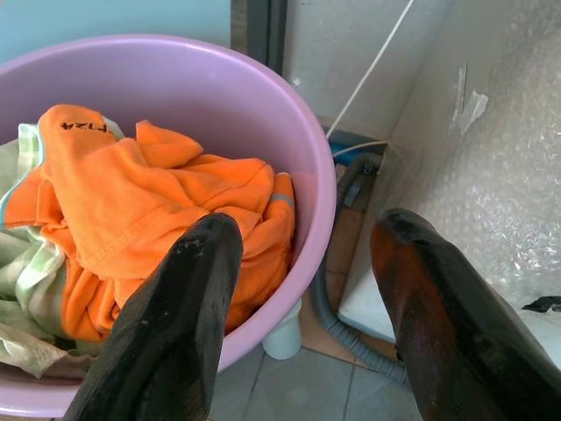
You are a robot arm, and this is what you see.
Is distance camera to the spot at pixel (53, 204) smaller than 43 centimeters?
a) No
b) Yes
b
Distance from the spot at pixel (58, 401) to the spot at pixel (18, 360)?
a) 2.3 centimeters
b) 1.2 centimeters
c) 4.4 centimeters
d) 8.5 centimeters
c
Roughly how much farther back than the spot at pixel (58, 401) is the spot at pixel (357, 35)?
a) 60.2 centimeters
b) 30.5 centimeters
a
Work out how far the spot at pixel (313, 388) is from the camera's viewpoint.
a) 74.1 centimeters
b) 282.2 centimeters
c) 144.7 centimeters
a
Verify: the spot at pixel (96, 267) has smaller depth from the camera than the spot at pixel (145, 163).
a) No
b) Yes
b
